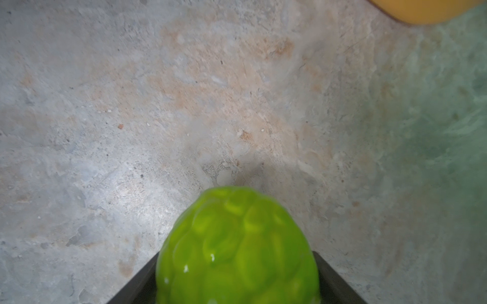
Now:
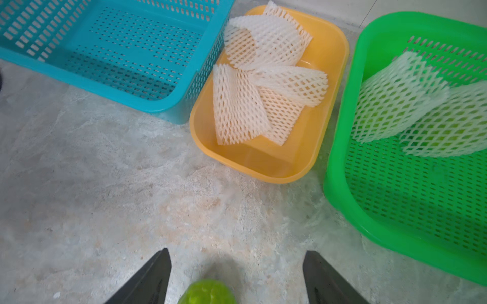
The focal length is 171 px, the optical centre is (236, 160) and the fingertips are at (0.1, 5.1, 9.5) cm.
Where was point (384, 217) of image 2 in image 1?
out of view
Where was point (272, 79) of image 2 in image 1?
out of view
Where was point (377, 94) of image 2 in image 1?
out of view
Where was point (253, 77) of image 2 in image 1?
out of view
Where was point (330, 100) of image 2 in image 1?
out of view
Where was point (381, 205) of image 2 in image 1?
out of view
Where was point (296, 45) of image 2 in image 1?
out of view
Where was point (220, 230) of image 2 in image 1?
[283, 106]
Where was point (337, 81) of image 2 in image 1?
out of view
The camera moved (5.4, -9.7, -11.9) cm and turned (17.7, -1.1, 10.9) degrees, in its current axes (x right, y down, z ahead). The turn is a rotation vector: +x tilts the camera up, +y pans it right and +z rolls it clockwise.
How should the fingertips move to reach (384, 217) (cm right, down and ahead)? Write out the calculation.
In image 1: out of view, so can't triangulate
Depth ≈ 23.9 cm
Right of the camera ≈ 20.9 cm
Down from the camera ≈ 7.3 cm
From the fingertips = (right, down, depth) - fingertips = (20.9, 7.3, 23.9) - (0.1, 5.1, 9.5) = (20.8, 2.2, 14.4) cm
Is that point where the fingertips would close? no
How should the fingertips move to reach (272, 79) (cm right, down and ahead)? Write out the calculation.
In image 1: out of view, so can't triangulate
Depth ≈ 22.5 cm
Right of the camera ≈ 4.8 cm
Down from the camera ≈ -10.0 cm
From the fingertips = (right, down, depth) - fingertips = (4.8, -10.0, 22.5) - (0.1, 5.1, 9.5) = (4.7, -15.1, 13.0) cm
Is that point where the fingertips would close? no
